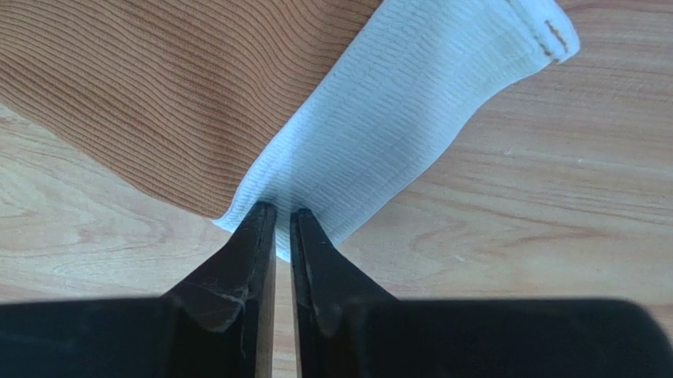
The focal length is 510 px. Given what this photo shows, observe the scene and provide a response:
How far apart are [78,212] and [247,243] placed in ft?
0.279

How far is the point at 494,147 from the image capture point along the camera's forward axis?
14.2 cm

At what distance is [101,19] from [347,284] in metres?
0.090

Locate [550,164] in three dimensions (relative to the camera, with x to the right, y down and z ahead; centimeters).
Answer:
(5.8, -0.7, 14.4)

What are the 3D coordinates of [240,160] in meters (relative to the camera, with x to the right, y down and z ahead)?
(-0.027, -0.008, 0.138)

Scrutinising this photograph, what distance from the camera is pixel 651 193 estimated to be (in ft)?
0.481

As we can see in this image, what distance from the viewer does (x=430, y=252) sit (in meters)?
0.161

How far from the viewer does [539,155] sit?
143 millimetres

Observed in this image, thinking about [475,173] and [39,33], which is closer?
[39,33]

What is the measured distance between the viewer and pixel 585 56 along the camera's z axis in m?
0.128

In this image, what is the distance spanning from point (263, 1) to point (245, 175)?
0.047 metres

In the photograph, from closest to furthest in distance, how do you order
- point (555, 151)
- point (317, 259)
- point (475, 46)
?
point (317, 259) → point (475, 46) → point (555, 151)

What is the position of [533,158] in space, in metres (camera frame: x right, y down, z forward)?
(0.053, -0.009, 0.143)

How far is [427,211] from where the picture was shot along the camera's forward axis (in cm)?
15.3

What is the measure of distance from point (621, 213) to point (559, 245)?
1.8 centimetres

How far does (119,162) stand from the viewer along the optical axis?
140 millimetres

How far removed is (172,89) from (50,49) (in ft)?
0.110

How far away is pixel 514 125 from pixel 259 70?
0.069 meters

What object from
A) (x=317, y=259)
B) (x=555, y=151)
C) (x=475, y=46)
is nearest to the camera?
(x=317, y=259)

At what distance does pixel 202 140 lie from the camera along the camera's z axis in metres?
0.134

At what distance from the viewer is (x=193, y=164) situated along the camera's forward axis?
0.453 ft

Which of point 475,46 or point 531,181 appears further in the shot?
point 531,181

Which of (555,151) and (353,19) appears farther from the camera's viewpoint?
(555,151)
